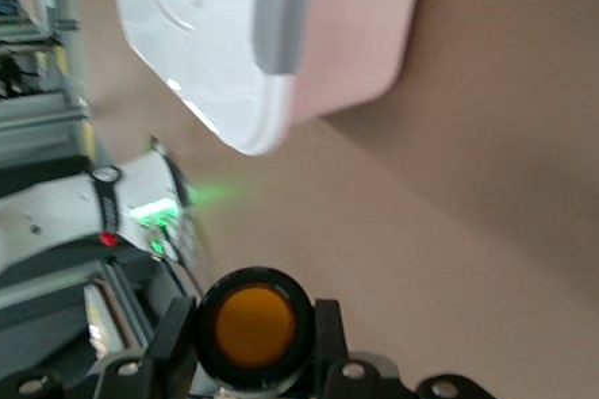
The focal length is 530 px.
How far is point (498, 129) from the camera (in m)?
0.38
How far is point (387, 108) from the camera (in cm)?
47.3
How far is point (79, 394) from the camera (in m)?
0.11
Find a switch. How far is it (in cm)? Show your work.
Position in the image: (253, 323)
Endpoints: (254, 267), (254, 394)
Span in the image = 394 - 267 = 127 px
Physical span: about 3.3 cm
Distance from the camera = focal length * physical span / span in the image = 530 * 3.3 / 127 = 13.8 cm
